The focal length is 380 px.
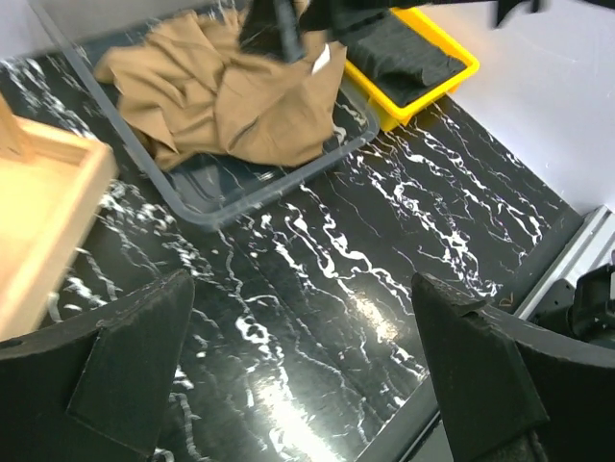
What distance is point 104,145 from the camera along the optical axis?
0.442 m

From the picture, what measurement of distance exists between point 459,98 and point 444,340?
0.714 metres

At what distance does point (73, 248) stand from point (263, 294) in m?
0.225

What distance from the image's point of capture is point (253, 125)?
1.588 feet

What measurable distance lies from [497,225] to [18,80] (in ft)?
2.430

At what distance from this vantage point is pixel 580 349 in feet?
0.237

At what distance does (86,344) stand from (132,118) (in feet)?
1.429

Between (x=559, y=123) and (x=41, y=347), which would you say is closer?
(x=41, y=347)

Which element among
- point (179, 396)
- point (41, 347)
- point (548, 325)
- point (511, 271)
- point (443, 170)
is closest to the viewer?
point (41, 347)

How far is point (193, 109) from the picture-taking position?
0.515 m

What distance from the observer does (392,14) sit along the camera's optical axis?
28.48 inches

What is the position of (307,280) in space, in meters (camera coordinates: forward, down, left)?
(0.483, 0.059, 0.001)

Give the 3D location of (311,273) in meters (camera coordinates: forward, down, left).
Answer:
(0.488, 0.051, -0.004)

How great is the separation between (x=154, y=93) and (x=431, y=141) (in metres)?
0.449

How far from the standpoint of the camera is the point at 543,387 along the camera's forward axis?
72mm

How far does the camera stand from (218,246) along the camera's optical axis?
1.565 feet

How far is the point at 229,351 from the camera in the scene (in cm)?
42.4

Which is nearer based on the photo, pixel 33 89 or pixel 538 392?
pixel 538 392

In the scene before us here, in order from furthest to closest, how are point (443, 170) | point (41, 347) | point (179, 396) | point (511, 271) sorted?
1. point (443, 170)
2. point (511, 271)
3. point (179, 396)
4. point (41, 347)

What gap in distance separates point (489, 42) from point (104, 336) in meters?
0.780

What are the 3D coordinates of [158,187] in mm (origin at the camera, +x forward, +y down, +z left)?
(397, -50, 161)

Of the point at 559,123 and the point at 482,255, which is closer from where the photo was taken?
the point at 482,255

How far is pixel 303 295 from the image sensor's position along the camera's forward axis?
0.474 meters
